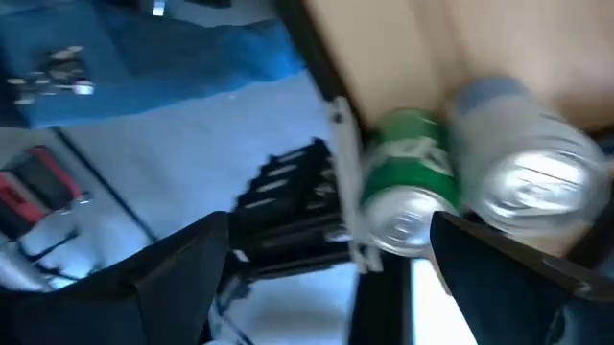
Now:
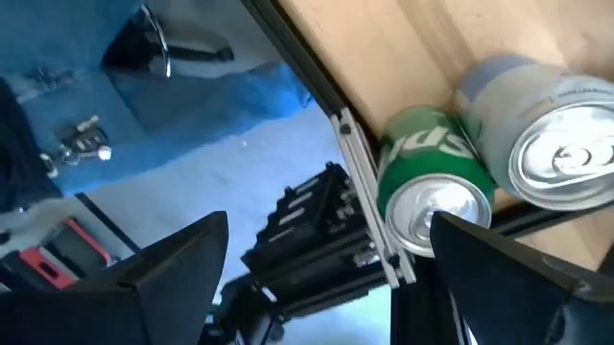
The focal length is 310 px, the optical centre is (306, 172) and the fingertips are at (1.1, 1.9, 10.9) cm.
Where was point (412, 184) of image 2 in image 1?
[392, 190]
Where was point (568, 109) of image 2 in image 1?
[542, 152]
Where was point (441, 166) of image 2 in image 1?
[421, 180]
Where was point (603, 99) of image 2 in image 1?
[575, 152]
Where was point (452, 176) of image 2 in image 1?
[428, 191]
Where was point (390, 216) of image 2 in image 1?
[368, 214]
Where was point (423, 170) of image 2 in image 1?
[405, 180]
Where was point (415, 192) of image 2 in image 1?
[395, 198]
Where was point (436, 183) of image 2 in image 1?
[413, 194]
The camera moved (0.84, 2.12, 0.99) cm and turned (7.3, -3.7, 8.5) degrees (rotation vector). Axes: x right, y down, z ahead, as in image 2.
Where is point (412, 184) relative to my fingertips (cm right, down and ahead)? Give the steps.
In image 1: (392, 190)
Lens distortion: small
Without the rotation = (392, 190) rotated by (-7.3, 3.7, -8.5) degrees = (420, 216)
Disparity in y = 216 - 184 = 32 px
Pixels from centre = 216 - 172 = 44 px
Depth = (focal length * move down - pixels from centre * move ahead) / disparity = (310 * 2.12 - 44 * 0.99) / 32 = (657.2 - 43.56) / 32 = 613.64 / 32 = 19.2 cm
Right of the camera = (x - centre x) * depth / focal length = (412 - 306) * 19.2 / 310 = 6.6 cm
Down from the camera = (y - centre y) * depth / focal length = (184 - 172) * 19.2 / 310 = 0.7 cm
Offset = (right, down, depth) - fingertips = (6.6, 0.7, 19.2) - (1.1, 1.9, 10.9) = (5.5, -1.2, 8.3) cm
Between the fingers? no
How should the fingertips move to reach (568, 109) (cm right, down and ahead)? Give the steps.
In image 1: (542, 152)
Lens distortion: small
Without the rotation = (542, 152) rotated by (-7.3, 3.7, -8.5) degrees = (570, 154)
Disparity in y = 154 - 109 = 45 px
Pixels from centre = 154 - 172 = -18 px
Depth = (focal length * move down - pixels from centre * move ahead) / disparity = (310 * 2.12 - (-18) * 0.99) / 45 = (657.2 - (-17.82)) / 45 = 675.02 / 45 = 15.0 cm
Right of the camera ≈ 12.9 cm
Down from the camera ≈ -3.1 cm
Offset = (right, down, depth) - fingertips = (12.9, -3.1, 15.0) - (1.1, 1.9, 10.9) = (11.8, -5.0, 4.1) cm
Between the fingers? no
